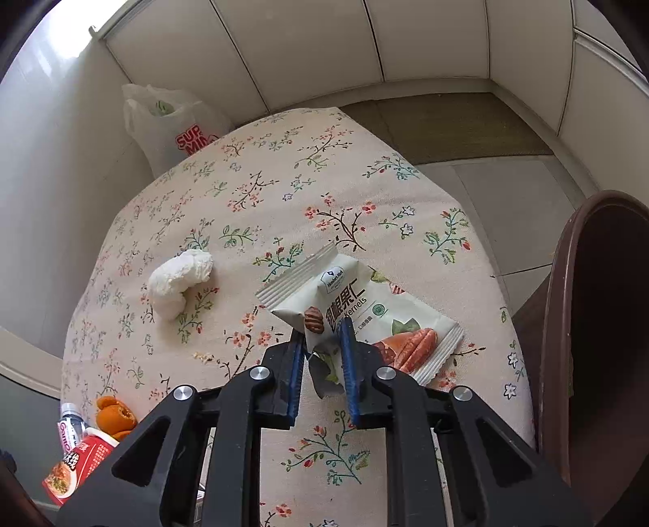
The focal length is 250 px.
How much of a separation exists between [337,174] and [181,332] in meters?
0.188

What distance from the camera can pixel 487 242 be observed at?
1.315 feet

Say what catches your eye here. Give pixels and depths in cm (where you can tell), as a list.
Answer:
- brown trash bin (600, 324)
- tissue (179, 280): 16.6 cm
- white plastic shopping bag (175, 126): 54.2 cm
- white pecan snack packet (357, 316)
- floral tablecloth (284, 195): 21.3 cm

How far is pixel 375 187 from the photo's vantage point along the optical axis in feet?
0.617

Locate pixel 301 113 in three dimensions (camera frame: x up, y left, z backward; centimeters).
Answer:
(20.7, 3.2, -29.7)

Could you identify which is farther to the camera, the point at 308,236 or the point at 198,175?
the point at 198,175

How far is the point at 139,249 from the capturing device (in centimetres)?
26.1

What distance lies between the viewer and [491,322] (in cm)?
11.8

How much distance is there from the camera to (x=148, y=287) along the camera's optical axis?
17.1 cm

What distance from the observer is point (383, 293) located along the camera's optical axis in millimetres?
140

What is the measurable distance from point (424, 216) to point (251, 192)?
0.531ft

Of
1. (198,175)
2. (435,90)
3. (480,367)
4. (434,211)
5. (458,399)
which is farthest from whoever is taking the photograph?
(435,90)

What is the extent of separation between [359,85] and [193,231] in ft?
2.428

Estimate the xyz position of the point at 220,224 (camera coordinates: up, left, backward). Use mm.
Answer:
(38, 100, -222)

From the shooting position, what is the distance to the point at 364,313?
0.440 feet

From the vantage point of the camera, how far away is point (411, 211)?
17.1 cm

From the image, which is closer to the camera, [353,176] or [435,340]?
[435,340]

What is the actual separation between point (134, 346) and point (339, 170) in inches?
10.30
